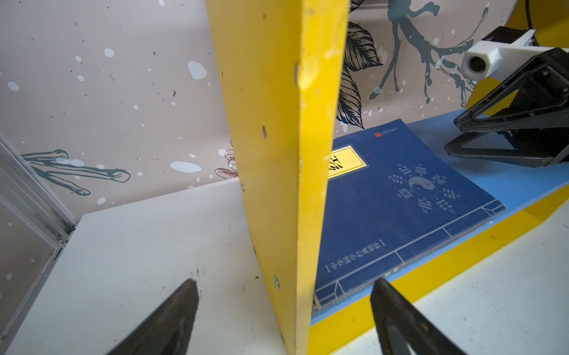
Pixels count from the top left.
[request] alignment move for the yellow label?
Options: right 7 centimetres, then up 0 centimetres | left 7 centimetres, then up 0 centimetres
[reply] right 7 centimetres, then up 0 centimetres
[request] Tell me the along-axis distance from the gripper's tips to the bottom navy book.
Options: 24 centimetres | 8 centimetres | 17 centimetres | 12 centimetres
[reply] 8 centimetres
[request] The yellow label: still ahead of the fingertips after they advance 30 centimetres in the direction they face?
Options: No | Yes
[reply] No
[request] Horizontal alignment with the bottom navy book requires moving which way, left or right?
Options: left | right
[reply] right
